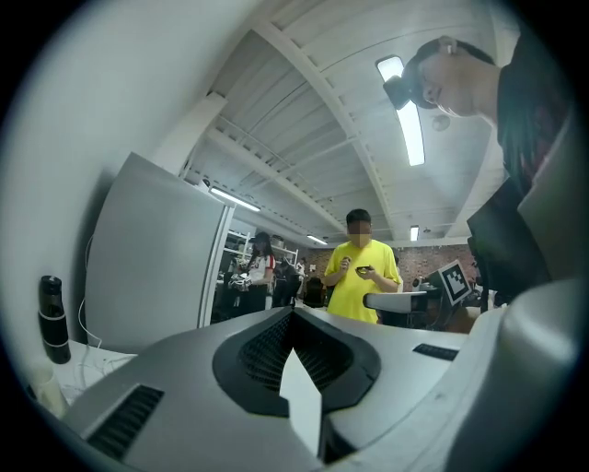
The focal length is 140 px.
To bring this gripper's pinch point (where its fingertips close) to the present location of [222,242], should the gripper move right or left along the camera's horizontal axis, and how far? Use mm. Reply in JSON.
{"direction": "left", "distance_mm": 367}

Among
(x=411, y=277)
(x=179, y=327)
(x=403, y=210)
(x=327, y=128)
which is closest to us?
(x=179, y=327)

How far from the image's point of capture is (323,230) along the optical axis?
479.2 centimetres

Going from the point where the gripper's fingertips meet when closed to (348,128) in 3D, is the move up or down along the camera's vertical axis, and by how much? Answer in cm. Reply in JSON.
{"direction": "up", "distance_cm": 122.2}

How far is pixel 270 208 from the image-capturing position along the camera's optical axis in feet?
13.474

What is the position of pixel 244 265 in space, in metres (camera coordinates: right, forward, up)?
(-0.742, 1.926, -0.437)

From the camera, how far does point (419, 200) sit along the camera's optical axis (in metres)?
2.331

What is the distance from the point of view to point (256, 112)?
134.3 centimetres

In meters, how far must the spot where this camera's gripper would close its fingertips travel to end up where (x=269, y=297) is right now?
1.838

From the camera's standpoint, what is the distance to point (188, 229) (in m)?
0.508

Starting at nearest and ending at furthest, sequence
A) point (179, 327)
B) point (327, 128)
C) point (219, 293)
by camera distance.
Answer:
point (179, 327)
point (327, 128)
point (219, 293)

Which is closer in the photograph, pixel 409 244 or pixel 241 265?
pixel 241 265

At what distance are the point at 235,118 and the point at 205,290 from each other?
2.049m

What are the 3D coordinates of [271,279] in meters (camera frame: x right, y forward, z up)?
(-0.305, 1.681, -0.551)

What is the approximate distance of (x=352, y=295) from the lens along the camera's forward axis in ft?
2.956

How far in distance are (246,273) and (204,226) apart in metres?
1.360

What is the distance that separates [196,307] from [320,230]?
4.548m

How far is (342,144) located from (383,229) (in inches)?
124.33

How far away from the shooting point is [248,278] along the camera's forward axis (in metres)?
1.579

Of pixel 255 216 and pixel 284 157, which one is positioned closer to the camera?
pixel 284 157

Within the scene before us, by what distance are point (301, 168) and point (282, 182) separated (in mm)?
476

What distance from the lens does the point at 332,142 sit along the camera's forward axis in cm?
166.1

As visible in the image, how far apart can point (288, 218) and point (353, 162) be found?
3011mm

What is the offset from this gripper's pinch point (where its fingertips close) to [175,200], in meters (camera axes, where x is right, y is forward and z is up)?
(-0.499, 0.346, 0.198)

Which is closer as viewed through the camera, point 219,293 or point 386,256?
point 386,256

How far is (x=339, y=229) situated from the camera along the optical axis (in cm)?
425.2

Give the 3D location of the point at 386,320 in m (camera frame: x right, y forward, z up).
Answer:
(0.165, 0.203, -0.154)
